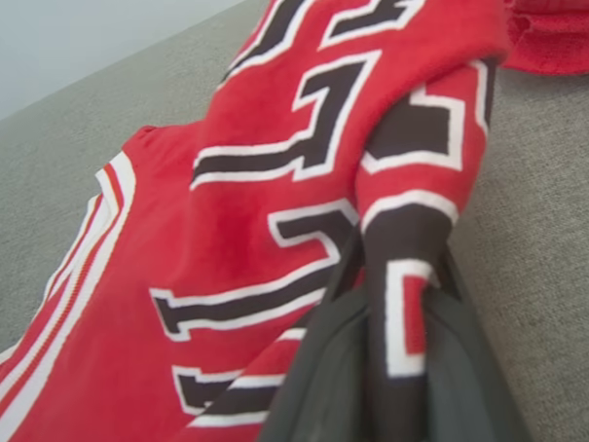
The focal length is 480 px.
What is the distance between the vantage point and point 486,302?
0.467 ft

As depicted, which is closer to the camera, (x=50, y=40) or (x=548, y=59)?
(x=548, y=59)

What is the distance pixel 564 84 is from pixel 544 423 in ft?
0.429

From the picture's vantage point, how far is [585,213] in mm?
142

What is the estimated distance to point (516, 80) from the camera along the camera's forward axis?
186mm

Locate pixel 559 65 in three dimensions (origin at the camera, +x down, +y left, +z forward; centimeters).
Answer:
(-5.8, -9.6, 15.9)

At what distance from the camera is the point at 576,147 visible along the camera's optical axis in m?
0.156

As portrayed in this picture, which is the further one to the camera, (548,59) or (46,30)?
(46,30)

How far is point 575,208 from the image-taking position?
144 mm

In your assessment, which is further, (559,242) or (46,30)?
(46,30)

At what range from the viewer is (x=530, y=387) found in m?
0.123

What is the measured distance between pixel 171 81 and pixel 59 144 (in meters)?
0.078

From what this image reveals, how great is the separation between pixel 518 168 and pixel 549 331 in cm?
6.2

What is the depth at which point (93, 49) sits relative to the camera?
0.628 metres

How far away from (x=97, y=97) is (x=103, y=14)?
0.938 feet

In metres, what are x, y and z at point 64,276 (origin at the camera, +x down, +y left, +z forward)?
(0.023, 0.095, 0.232)

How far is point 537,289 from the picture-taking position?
0.137 metres

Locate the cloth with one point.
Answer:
(397,239)
